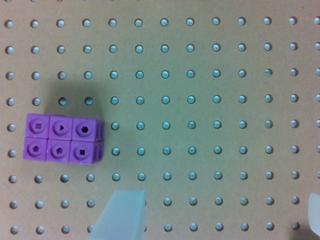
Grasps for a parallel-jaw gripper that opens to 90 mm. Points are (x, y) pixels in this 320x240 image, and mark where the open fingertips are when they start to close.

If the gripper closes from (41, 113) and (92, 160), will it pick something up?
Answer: No

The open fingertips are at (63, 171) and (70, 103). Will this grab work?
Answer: Yes

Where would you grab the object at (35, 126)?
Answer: [[66, 169], [71, 104]]

